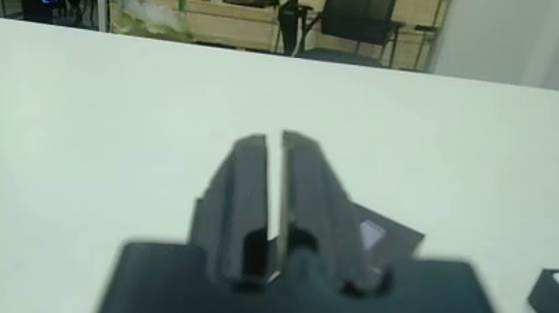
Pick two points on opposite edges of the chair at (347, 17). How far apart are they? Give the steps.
Physical size ~ 59.8 cm
Opposite edges: (281, 10), (395, 22)
Size in pixels = sqrt((395 - 281)**2 + (22 - 10)**2) = 115 px
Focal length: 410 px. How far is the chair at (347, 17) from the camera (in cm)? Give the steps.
Depth = focal length * physical size / size in pixels = 410 * 59.8 / 115 = 213.2 cm
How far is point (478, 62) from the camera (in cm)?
212.3
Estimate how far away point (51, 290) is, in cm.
18.0
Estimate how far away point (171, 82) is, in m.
0.489
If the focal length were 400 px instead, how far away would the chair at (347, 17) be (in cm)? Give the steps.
Depth = focal length * physical size / size in pixels = 400 * 59.8 / 115 = 208.0 cm
